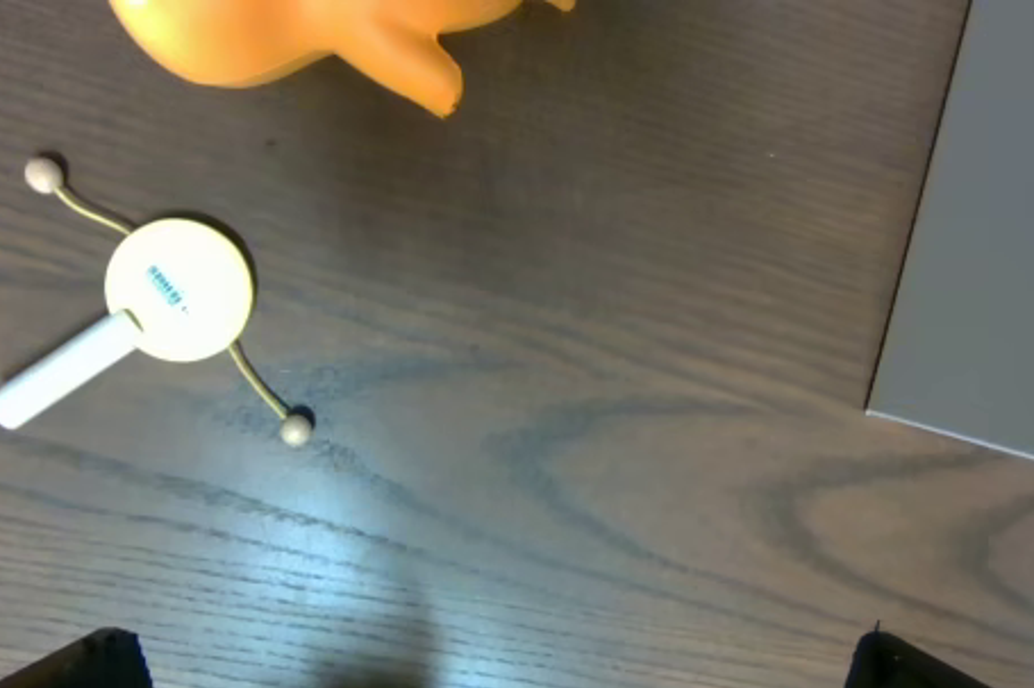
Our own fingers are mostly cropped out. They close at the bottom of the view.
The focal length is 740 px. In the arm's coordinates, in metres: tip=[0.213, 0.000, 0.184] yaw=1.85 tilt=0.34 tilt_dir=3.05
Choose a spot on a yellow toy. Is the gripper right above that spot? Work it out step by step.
Yellow toy: at (235, 44)
Spot straight below the gripper: (417, 426)
Error right in the image: about -0.054 m
Error up in the image: about 0.121 m
Image right, in the arm's axes = (cos(yaw), sin(yaw)) = (cos(1.85), sin(1.85)) = (-0.276, 0.961)
Image up, in the arm's axes = (-sin(yaw), cos(yaw)) = (-0.961, -0.276)
Move = error right * image right + error up * image up = -0.054 * (-0.276, 0.961) + 0.121 * (-0.961, -0.276) = (-0.101, -0.085) m
Goal = tip + move = (0.213, 0.000) + (-0.101, -0.085) = (0.112, -0.085) m
Length of the move = sqrt((-0.101)^2 + (-0.085)^2) = 0.132 m
Lined up (within 0.02 m)? 0.132 >= 0.02, so no
